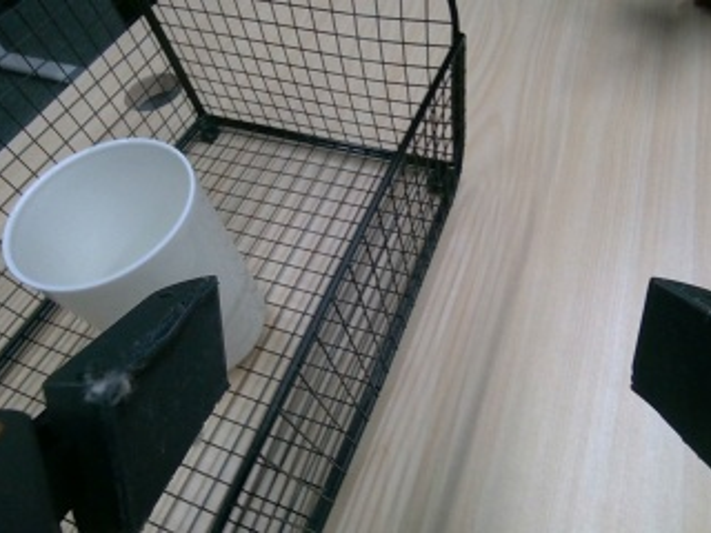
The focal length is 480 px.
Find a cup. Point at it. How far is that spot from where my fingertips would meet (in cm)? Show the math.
Where the fingertips would meet: pixel (430, 294), depth ≈ 11.2 cm
Cup: pixel (125, 236), depth ≈ 22.7 cm
Forward = object depth − fingertip depth = 22.7 − 11.2 = 11.5 cm
Right of the fingertips ≈ -13.3 cm
Down from the fingertips ≈ -2.0 cm
Distance = √(forward² + right² + down²) = √(11.5² + (-13.3)² + (-2.0)²) = 17.7 cm
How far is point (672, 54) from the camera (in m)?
0.361
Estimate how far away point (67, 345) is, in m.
0.271
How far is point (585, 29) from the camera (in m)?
0.387
